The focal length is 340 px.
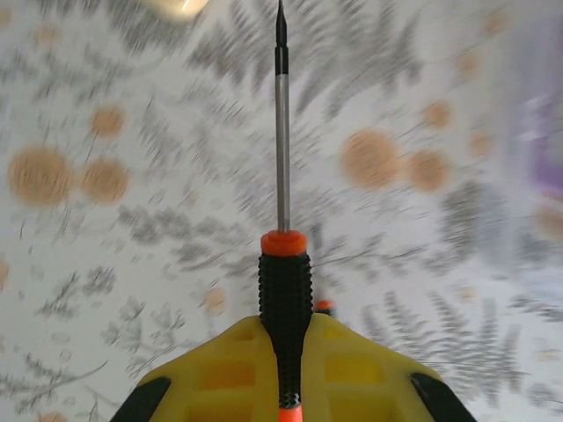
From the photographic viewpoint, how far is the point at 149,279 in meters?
0.223

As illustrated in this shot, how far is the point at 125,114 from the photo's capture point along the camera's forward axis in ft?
0.727

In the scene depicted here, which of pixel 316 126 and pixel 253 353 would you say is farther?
pixel 316 126

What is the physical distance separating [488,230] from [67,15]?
0.317 m

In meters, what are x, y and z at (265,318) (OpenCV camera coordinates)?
(-0.005, 0.027, 0.086)

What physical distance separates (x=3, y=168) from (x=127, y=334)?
13.3cm

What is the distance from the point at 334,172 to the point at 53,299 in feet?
0.661

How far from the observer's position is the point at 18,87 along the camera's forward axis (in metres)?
0.217

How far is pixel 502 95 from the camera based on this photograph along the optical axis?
23.9cm

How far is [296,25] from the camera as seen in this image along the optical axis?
9.03 inches

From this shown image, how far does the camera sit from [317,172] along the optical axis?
0.231 meters

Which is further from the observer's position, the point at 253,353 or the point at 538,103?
the point at 538,103

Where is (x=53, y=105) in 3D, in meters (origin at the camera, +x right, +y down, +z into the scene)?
(-0.149, -0.068, 0.218)

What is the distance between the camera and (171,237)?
22.4 centimetres

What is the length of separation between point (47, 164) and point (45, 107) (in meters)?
0.037

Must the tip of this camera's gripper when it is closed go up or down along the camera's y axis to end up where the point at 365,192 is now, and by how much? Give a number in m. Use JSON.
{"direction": "up", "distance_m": 0.047}

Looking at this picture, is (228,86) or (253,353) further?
(228,86)

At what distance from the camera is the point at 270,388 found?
6.3 cm

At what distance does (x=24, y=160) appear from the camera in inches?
8.56

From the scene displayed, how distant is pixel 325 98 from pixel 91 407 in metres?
0.255

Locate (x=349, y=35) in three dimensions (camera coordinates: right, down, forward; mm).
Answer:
(44, -120, 232)

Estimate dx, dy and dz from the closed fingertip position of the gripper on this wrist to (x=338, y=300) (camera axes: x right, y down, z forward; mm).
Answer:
(35, 26, 138)

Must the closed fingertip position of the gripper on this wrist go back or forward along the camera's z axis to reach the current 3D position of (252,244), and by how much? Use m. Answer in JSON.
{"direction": "forward", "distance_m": 0.134}

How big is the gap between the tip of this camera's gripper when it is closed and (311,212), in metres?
0.142

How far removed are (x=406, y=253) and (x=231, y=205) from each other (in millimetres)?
124
